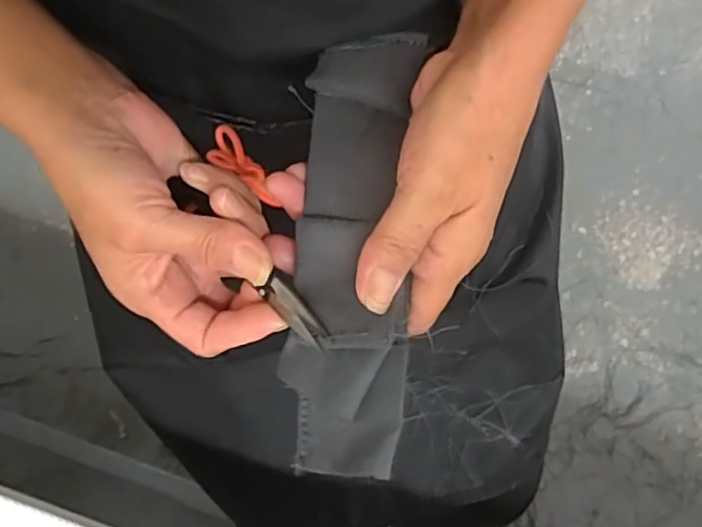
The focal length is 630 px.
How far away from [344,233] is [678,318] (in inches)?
41.69

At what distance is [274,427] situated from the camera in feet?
1.512

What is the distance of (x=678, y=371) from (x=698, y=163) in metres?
0.414

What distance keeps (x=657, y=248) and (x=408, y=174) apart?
108.8 centimetres

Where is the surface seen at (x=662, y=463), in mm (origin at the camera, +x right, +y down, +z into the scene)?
(527, 339, 1063)

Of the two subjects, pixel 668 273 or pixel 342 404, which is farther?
pixel 668 273

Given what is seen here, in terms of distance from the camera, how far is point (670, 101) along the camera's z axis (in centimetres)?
125.3

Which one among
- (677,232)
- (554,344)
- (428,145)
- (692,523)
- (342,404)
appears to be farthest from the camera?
(677,232)

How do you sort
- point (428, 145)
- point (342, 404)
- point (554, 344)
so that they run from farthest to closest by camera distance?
point (554, 344), point (342, 404), point (428, 145)

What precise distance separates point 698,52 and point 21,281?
55.38 inches

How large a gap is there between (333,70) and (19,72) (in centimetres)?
12.5

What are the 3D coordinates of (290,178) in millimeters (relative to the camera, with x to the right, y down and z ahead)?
(-25, -36, 262)

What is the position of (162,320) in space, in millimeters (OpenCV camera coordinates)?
(-79, 24, 265)

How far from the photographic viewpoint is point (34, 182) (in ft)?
3.860

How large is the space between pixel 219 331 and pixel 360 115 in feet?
0.360

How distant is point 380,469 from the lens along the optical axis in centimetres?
24.3

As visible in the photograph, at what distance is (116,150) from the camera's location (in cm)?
23.9

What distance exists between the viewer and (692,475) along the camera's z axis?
1071 millimetres

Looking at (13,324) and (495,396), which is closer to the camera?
(495,396)

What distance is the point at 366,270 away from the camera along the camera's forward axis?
0.238 metres

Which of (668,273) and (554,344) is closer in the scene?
(554,344)

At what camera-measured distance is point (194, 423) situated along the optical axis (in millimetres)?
456

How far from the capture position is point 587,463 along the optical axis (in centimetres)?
107.5
